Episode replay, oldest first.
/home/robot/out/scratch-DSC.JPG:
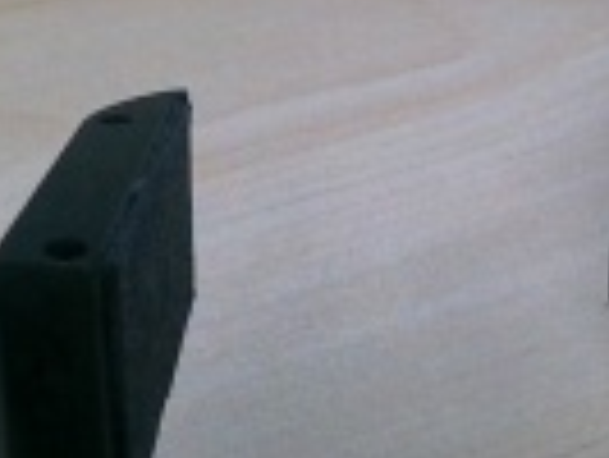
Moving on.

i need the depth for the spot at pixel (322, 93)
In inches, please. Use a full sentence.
From the look of it, the spot at pixel (322, 93) is 7 inches from the camera.
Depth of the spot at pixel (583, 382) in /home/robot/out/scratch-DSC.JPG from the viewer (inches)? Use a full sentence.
The distance from the camera to the spot at pixel (583, 382) in /home/robot/out/scratch-DSC.JPG is 6 inches.
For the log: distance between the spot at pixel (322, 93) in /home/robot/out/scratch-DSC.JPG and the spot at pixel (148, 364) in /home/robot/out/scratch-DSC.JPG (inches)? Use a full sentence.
The distance separating the spot at pixel (322, 93) in /home/robot/out/scratch-DSC.JPG and the spot at pixel (148, 364) in /home/robot/out/scratch-DSC.JPG is roughly 4 inches.
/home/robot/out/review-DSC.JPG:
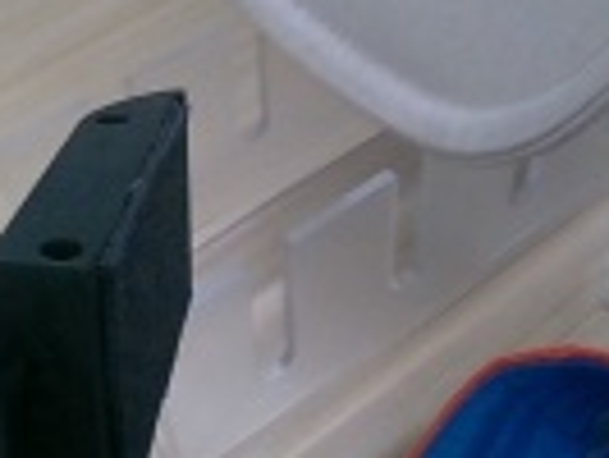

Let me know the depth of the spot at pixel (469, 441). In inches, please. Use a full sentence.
The estimated depth of the spot at pixel (469, 441) from the camera is 8 inches.
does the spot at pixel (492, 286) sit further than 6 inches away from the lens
yep
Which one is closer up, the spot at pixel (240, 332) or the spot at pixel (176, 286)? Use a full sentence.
Of the spot at pixel (240, 332) and the spot at pixel (176, 286), the camera is closer to the spot at pixel (176, 286).
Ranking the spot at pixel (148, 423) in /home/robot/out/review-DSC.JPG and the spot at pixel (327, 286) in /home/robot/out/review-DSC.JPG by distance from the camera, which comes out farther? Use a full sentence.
Of the pair the spot at pixel (148, 423) in /home/robot/out/review-DSC.JPG and the spot at pixel (327, 286) in /home/robot/out/review-DSC.JPG, the one farther out is the spot at pixel (327, 286) in /home/robot/out/review-DSC.JPG.
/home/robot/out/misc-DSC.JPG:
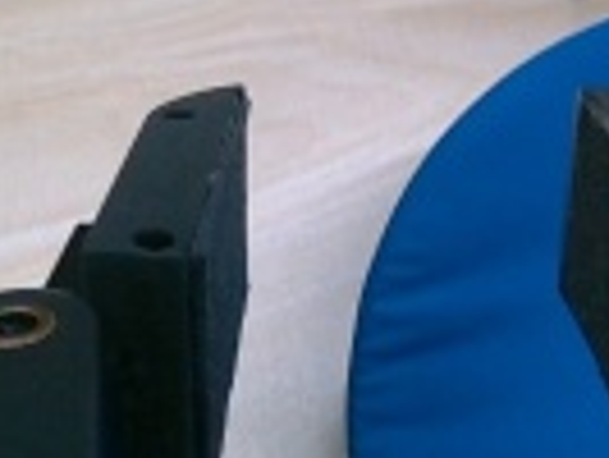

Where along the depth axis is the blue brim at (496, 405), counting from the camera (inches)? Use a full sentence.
Looking through the camera, the blue brim at (496, 405) is about 6 inches away.
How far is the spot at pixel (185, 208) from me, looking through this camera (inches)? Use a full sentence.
The spot at pixel (185, 208) sits 3 inches from the camera.
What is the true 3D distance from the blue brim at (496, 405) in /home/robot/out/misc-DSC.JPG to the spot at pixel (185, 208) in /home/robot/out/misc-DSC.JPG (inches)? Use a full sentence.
A string stretched from the blue brim at (496, 405) in /home/robot/out/misc-DSC.JPG to the spot at pixel (185, 208) in /home/robot/out/misc-DSC.JPG would measure 3 inches.
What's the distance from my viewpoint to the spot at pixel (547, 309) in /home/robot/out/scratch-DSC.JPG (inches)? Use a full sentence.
The z-distance from the camera to the spot at pixel (547, 309) in /home/robot/out/scratch-DSC.JPG is 6 inches.
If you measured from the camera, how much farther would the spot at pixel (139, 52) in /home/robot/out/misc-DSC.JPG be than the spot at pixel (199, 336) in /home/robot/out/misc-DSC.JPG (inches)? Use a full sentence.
Taking the spot at pixel (199, 336) in /home/robot/out/misc-DSC.JPG as the reference, the spot at pixel (139, 52) in /home/robot/out/misc-DSC.JPG is farther away by 5 inches.
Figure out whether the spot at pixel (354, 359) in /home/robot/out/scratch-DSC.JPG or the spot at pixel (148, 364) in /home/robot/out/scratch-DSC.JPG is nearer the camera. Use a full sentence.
Of the spot at pixel (148, 364) in /home/robot/out/scratch-DSC.JPG and the spot at pixel (354, 359) in /home/robot/out/scratch-DSC.JPG, the camera is closer to the spot at pixel (148, 364) in /home/robot/out/scratch-DSC.JPG.
